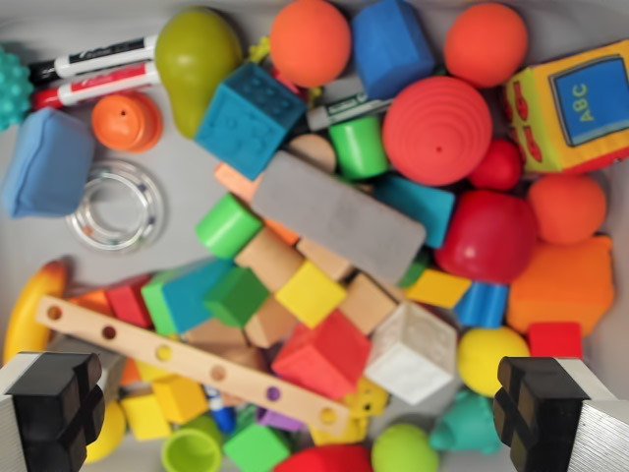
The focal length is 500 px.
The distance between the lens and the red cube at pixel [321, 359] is 41cm.
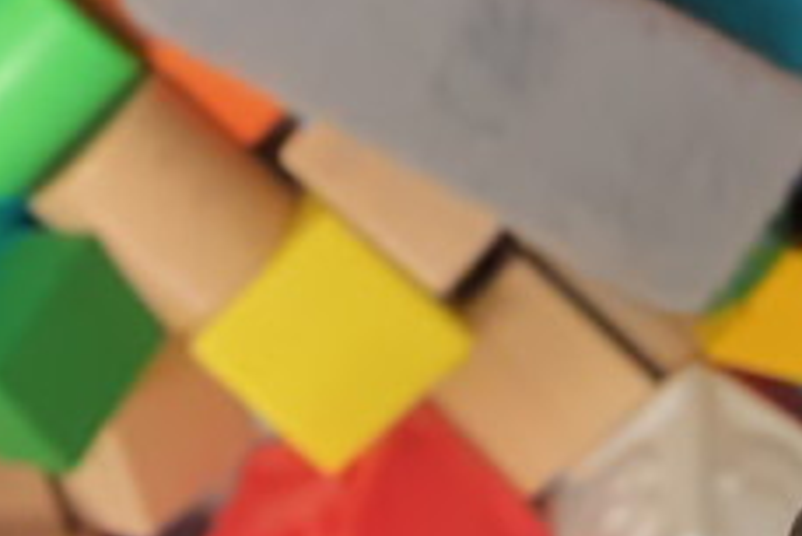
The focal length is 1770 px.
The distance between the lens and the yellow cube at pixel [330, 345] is 38cm.
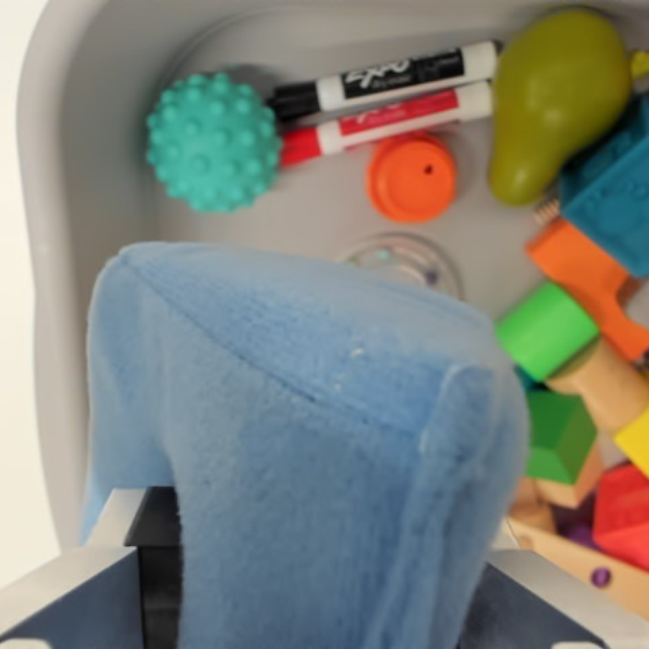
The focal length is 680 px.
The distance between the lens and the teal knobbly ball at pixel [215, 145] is 33cm.
